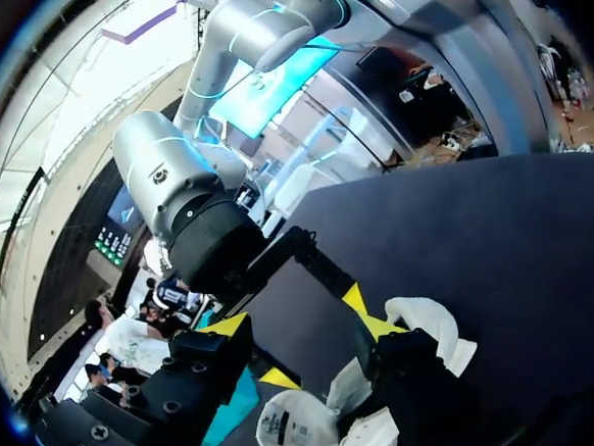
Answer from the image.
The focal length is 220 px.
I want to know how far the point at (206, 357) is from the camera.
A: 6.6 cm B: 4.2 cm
A
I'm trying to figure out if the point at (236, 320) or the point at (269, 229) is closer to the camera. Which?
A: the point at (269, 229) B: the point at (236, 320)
B
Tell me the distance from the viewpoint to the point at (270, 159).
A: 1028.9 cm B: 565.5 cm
B
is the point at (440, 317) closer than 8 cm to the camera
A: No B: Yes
A
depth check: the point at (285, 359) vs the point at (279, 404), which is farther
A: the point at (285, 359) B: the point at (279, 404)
A
